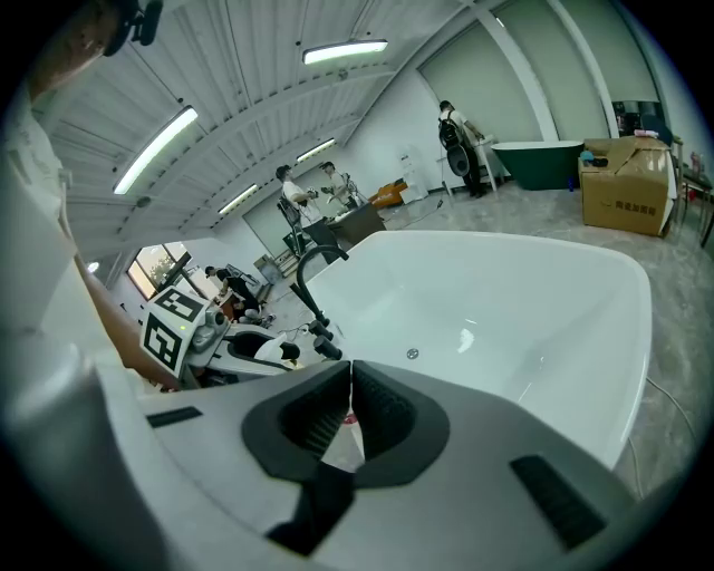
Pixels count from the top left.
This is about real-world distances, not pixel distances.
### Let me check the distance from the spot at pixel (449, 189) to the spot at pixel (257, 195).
4.89 m

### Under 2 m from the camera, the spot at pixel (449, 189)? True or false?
false

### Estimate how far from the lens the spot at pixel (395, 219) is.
3.59 m

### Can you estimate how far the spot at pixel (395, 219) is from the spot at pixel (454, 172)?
1.64 m

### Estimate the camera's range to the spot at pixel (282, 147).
3.37 m

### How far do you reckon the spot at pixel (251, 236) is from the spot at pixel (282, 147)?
2.59 m

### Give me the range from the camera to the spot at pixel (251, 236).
4.37 m

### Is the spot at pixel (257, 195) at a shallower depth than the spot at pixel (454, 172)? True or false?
false

